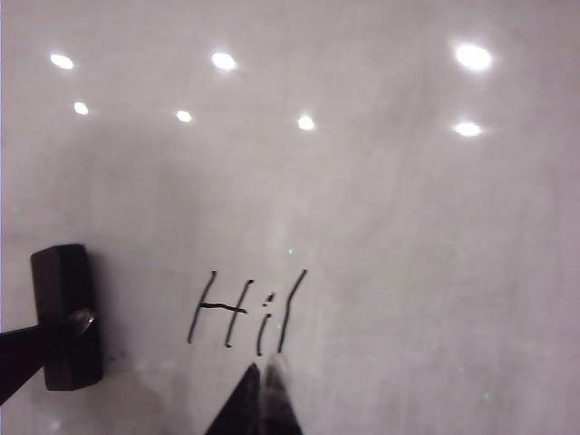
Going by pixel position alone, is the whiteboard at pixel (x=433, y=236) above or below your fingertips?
above
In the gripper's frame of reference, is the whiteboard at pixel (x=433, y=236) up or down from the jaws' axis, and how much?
down: 4.0 cm
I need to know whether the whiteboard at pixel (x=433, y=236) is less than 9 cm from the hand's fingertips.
no
